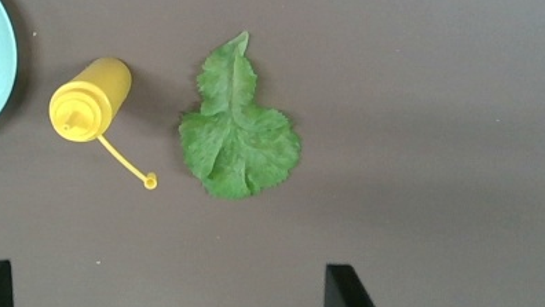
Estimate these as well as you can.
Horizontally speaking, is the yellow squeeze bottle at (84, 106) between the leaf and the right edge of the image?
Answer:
No.
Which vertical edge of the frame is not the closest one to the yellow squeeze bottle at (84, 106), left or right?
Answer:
Right.
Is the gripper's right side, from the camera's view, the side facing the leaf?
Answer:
Yes.
